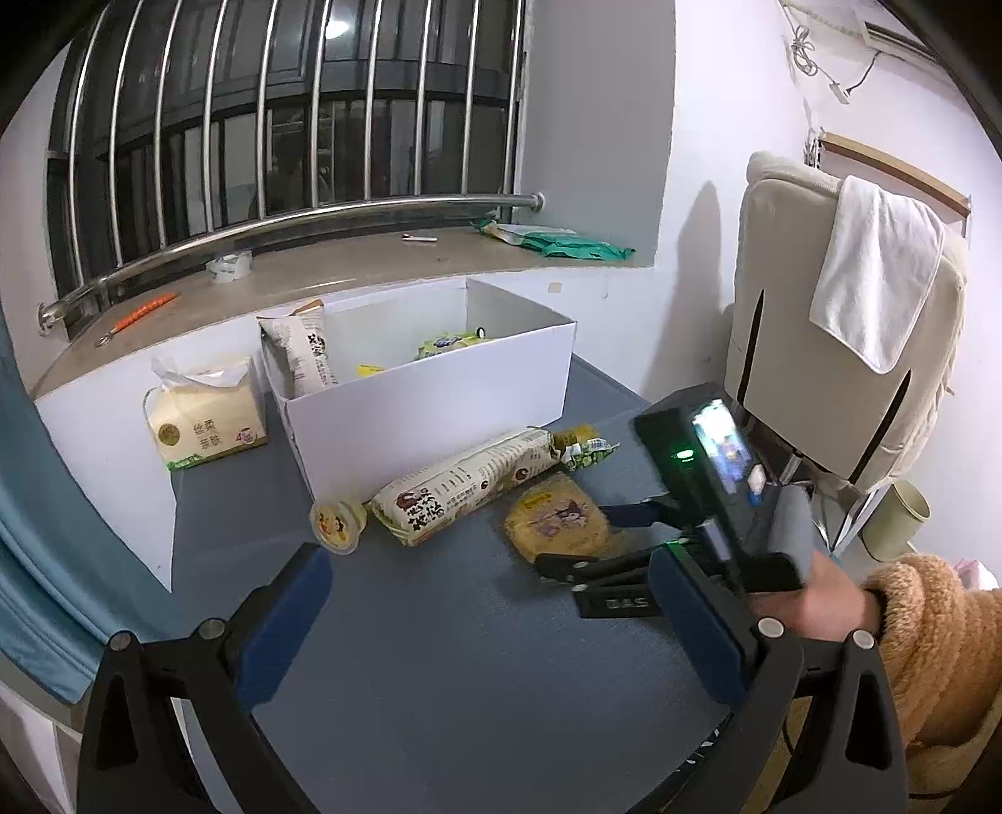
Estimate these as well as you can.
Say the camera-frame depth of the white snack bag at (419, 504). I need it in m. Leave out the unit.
0.275
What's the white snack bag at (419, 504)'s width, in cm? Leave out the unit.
4.5
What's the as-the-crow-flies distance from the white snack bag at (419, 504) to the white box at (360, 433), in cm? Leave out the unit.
7.2
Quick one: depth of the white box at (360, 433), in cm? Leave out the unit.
28.6
